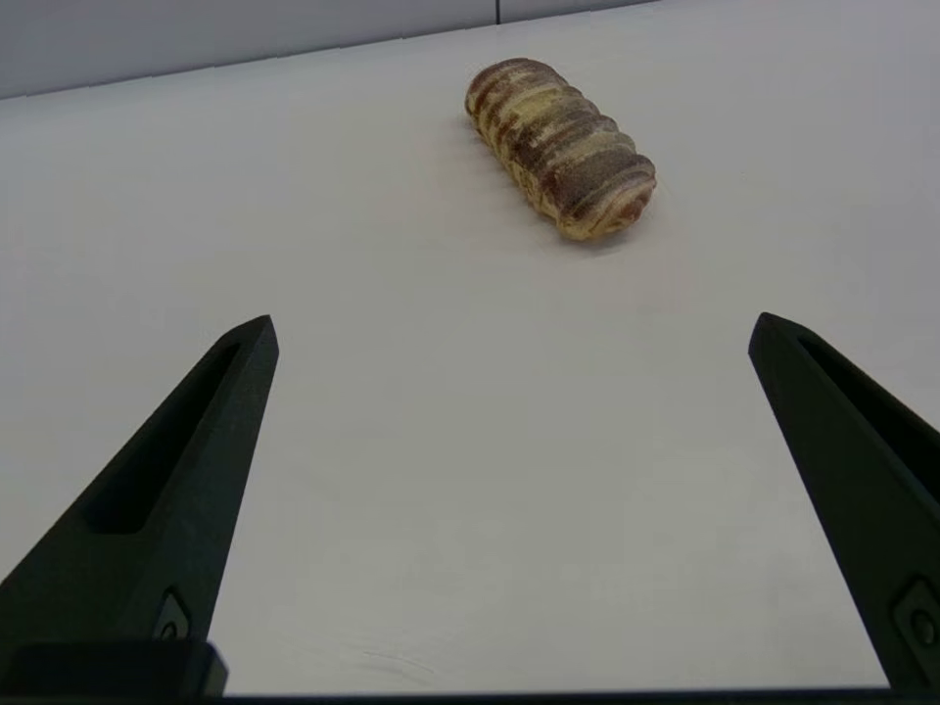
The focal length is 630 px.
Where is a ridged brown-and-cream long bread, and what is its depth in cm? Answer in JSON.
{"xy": [580, 172], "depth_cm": 35.8}
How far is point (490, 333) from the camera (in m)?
0.347
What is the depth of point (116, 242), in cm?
39.2
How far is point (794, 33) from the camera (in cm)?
49.1
